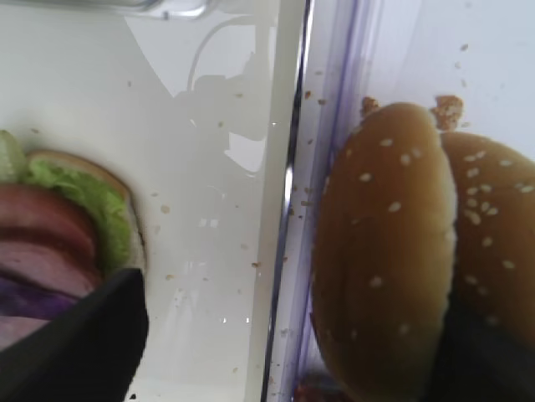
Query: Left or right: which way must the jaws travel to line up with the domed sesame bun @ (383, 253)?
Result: Right
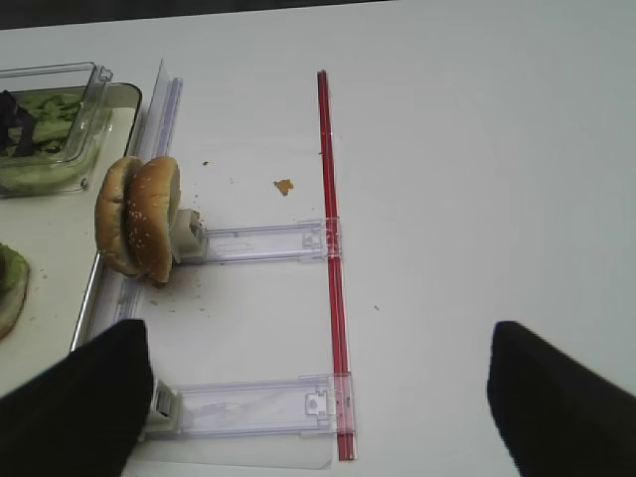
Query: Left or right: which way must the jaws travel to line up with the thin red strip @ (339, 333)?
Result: Right
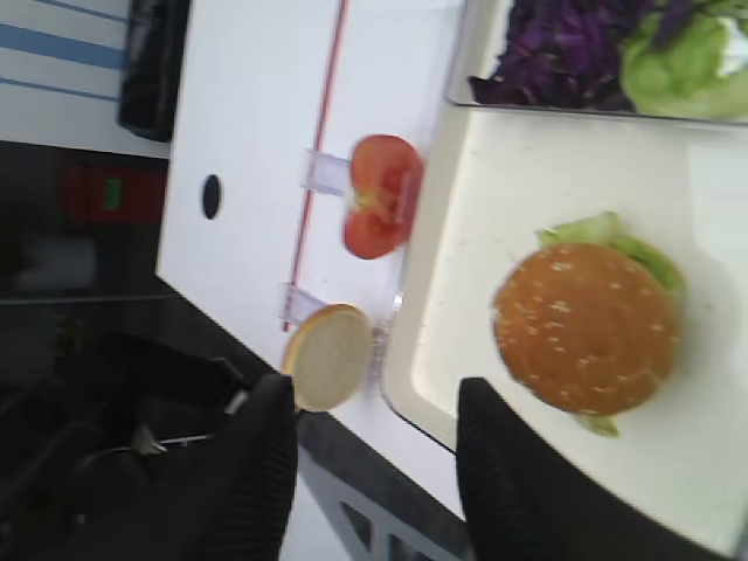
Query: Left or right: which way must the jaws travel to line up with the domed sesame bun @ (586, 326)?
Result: Right
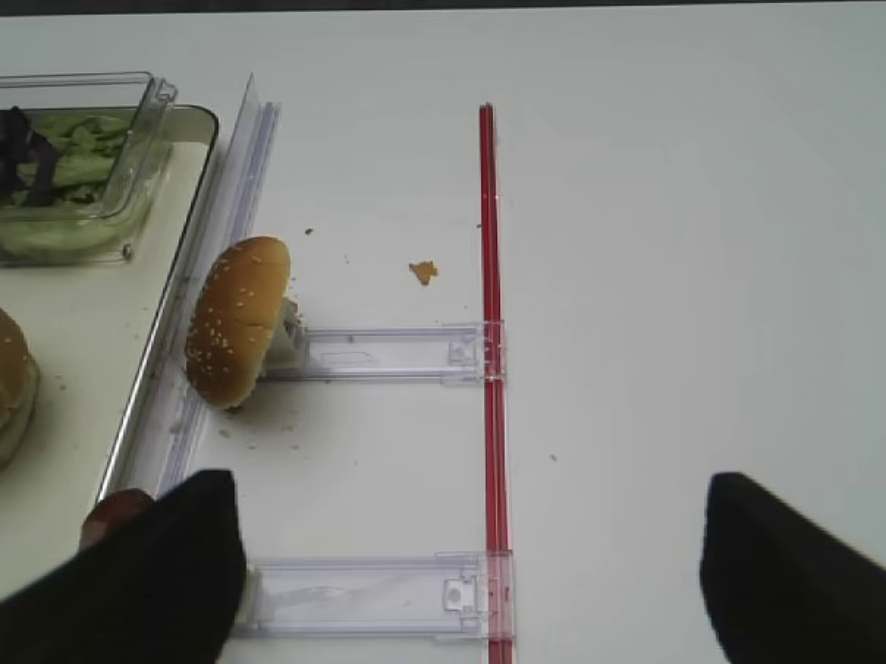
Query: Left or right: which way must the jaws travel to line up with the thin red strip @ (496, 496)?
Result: Right
